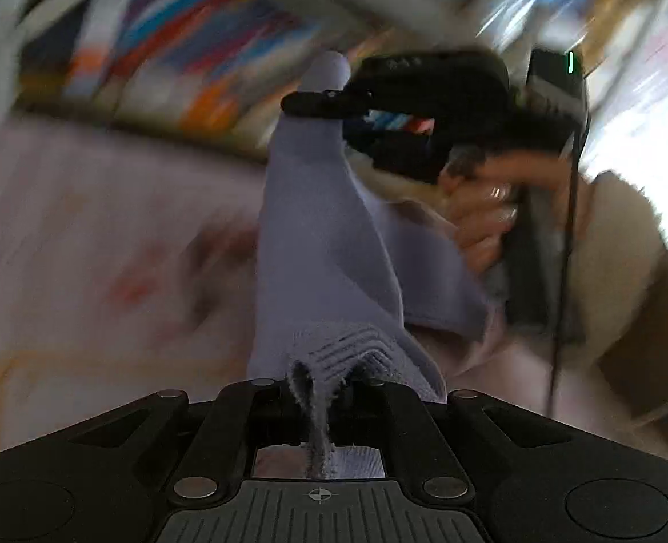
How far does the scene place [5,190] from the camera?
1.071 feet

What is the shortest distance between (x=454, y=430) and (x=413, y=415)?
0.01m

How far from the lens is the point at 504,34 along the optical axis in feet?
1.71

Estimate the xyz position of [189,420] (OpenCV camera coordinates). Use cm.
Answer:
(-3.1, 3.2, 8.5)

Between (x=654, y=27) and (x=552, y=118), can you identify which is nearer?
(x=552, y=118)

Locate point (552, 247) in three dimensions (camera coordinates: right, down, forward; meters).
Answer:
(0.123, -0.013, 0.219)

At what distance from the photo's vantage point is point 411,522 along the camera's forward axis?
0.05 metres

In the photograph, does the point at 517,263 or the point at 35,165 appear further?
the point at 35,165

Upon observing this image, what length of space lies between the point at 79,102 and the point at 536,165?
0.52 metres

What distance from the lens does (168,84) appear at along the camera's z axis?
19.04 inches

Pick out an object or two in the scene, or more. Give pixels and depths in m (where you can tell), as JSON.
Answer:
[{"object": "lilac sock", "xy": [321, 231]}, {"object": "pink table", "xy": [7, 220], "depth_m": 0.303}, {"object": "bookshelf", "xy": [207, 37], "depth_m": 0.499}]

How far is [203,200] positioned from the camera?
0.47m

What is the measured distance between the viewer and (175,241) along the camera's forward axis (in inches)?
15.36

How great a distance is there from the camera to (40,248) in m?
0.30

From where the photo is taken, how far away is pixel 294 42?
53.8cm

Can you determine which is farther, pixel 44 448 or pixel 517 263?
pixel 517 263

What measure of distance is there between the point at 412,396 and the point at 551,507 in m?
0.05

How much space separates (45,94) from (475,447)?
0.58 meters
